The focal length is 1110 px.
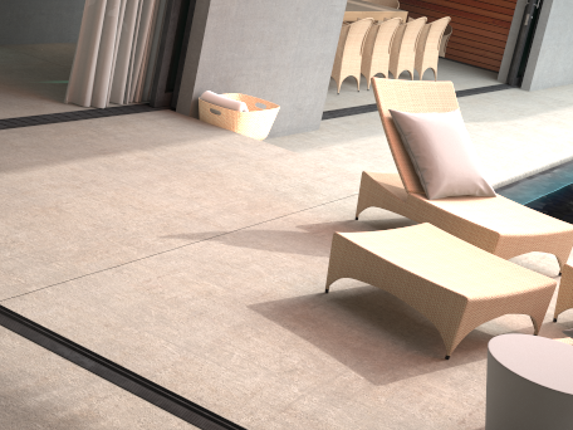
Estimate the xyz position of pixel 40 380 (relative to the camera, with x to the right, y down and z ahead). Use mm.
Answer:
(-840, 565, 3787)

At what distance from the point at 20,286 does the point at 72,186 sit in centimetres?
151

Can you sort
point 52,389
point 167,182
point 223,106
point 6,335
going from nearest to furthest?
point 52,389 < point 6,335 < point 167,182 < point 223,106

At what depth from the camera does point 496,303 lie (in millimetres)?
4888

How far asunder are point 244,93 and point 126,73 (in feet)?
3.95

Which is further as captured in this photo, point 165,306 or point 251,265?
point 251,265

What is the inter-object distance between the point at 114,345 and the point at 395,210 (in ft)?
8.11

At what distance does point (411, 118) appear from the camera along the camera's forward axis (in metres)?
6.34

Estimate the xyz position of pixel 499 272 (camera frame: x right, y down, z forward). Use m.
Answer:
(0.97, 0.26, 5.21)

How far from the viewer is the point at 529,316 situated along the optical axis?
5.30 m

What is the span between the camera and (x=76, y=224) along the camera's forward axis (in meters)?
5.43

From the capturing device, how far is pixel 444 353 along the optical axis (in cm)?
487

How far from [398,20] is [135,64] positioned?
5289 millimetres

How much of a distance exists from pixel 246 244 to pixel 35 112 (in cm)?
235

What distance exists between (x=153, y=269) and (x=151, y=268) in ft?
0.06

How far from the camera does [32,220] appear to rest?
5.35m

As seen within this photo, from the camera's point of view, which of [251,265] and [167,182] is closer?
[251,265]

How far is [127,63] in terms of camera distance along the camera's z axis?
7944 mm

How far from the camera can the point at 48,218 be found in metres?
5.43

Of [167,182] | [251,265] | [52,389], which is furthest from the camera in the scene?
[167,182]

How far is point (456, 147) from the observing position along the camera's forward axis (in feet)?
21.1

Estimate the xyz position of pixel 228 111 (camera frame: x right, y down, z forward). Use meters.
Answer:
(-0.43, -0.76, 8.06)

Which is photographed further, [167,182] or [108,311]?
[167,182]
